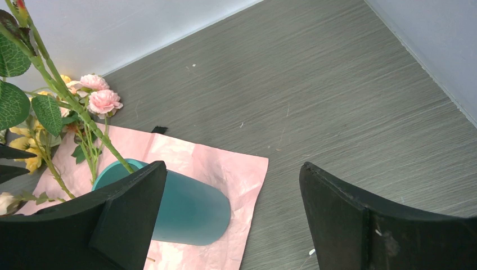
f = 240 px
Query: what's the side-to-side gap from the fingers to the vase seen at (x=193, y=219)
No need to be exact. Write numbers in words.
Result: left: five centimetres
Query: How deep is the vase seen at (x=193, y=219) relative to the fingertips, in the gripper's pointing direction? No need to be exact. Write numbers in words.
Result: four centimetres
